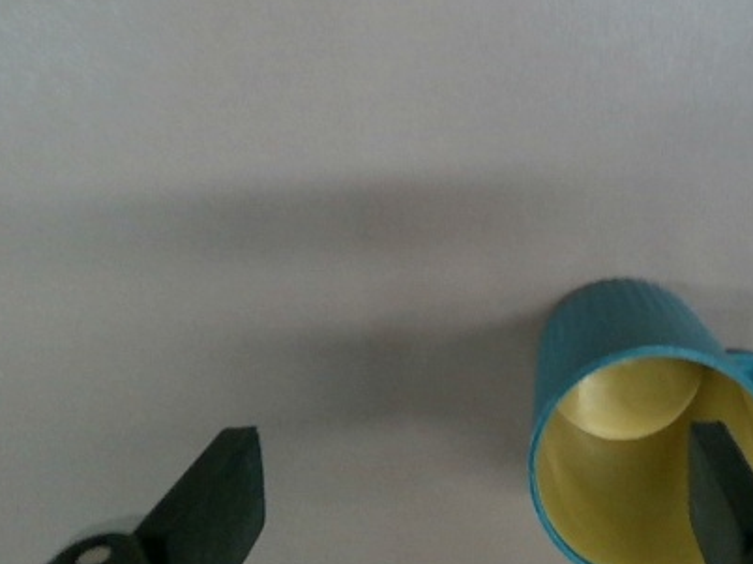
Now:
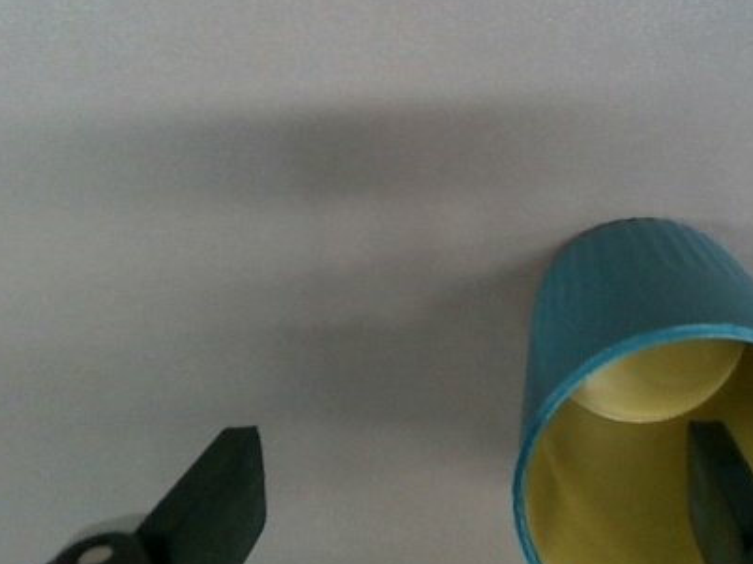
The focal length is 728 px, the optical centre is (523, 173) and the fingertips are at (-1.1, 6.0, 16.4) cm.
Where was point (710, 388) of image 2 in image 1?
[675, 414]
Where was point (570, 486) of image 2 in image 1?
[572, 484]
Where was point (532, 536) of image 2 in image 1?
[547, 513]
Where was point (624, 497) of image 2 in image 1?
[612, 497]
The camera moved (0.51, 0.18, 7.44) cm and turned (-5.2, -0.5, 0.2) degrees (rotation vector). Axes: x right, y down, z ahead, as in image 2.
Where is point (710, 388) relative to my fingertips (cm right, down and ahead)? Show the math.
Match in image 1: (675, 414)
Lens distortion: small
Corrected for the turn = (675, 414) rotated by (5.2, 0.5, -0.2) degrees = (678, 342)
Disparity in y = 342 - 388 = -46 px
Pixels from centre = 342 - 173 = 169 px
Depth = (focal length * move down - pixels from centre * move ahead) / disparity = (728 * 0.18 - 169 * 7.44) / (-46) = (131.04 - 1257.36) / (-46) = -1126.32 / (-46) = 24.5 cm
Right of the camera = (x - centre x) * depth / focal length = (710 - 523) * 24.5 / 728 = 6.3 cm
Down from the camera = (y - centre y) * depth / focal length = (388 - 173) * 24.5 / 728 = 7.2 cm
From the fingertips = (right, down, depth) - fingertips = (6.3, 7.2, 24.5) - (-1.1, 6.0, 16.4) = (7.4, 1.2, 8.1) cm
Between the fingers? no
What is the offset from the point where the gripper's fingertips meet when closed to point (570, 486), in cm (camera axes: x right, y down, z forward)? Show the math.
Match in image 1: (572, 484)
Lens distortion: small
Corrected for the turn = (572, 484) rotated by (5.2, 0.5, -0.2) degrees = (578, 409)
Disparity in y = 409 - 486 = -77 px
Pixels from centre = 409 - 173 = 236 px
Depth = (focal length * move down - pixels from centre * move ahead) / disparity = (728 * 0.18 - 236 * 7.44) / (-77) = (131.04 - 1755.84) / (-77) = -1624.8 / (-77) = 21.1 cm
Right of the camera = (x - centre x) * depth / focal length = (570 - 523) * 21.1 / 728 = 1.4 cm
Down from the camera = (y - centre y) * depth / focal length = (486 - 173) * 21.1 / 728 = 9.1 cm
From the fingertips = (right, down, depth) - fingertips = (1.4, 9.1, 21.1) - (-1.1, 6.0, 16.4) = (2.5, 3.1, 4.7) cm
Between the fingers? no
